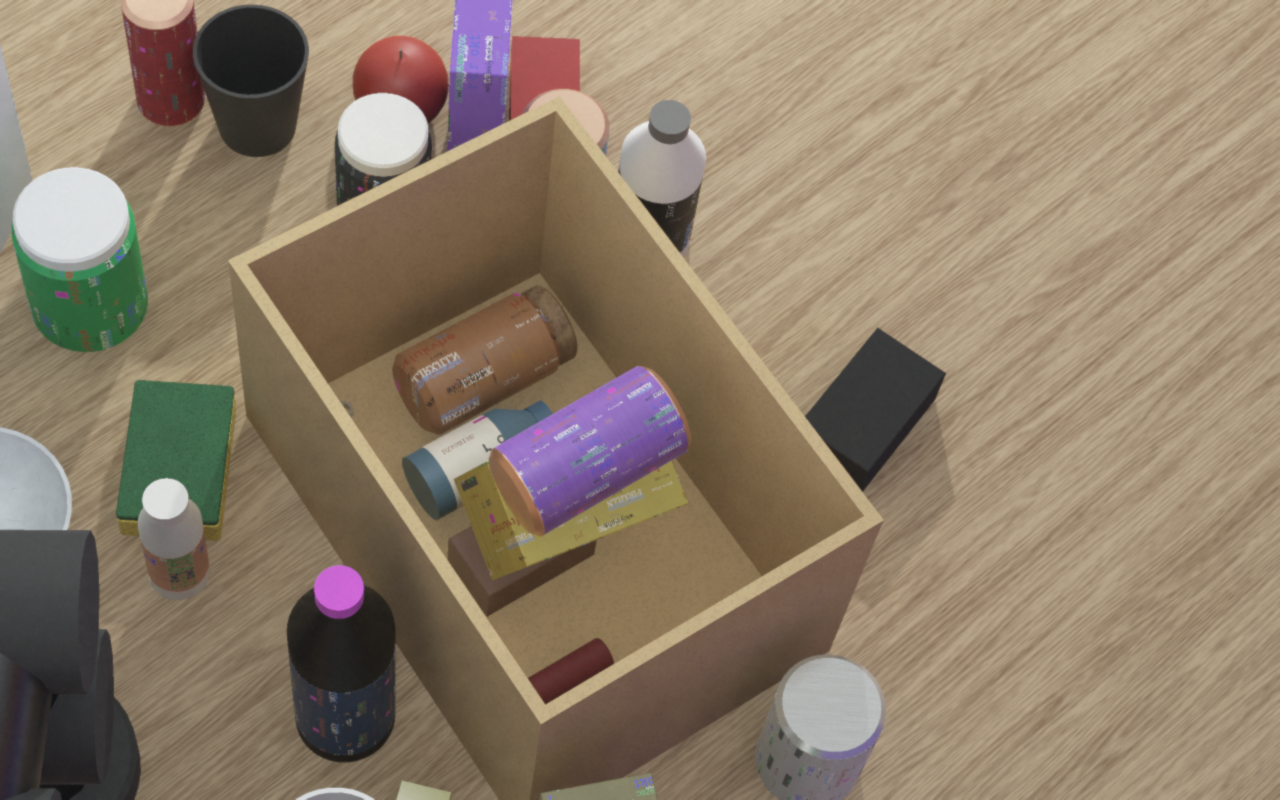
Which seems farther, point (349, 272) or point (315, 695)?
point (349, 272)

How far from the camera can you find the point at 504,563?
1658 mm

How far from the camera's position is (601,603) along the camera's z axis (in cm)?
174.1

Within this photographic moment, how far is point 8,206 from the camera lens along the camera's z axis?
1.823 meters

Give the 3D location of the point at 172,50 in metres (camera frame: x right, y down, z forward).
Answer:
(-0.349, -0.261, 1.815)

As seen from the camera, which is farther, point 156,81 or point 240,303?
point 156,81

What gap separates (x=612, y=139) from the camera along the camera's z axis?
1935 millimetres

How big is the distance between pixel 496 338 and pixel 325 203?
21.5 cm

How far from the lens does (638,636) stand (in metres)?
1.732

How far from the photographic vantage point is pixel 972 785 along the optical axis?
5.592 ft

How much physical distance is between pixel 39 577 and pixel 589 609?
452mm

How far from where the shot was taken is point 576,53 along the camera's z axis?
6.294ft

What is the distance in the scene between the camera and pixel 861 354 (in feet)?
5.940

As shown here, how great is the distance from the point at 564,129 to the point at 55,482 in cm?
43.9

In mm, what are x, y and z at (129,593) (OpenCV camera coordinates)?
(-360, 137, 1716)

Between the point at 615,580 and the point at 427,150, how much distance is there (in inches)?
13.69
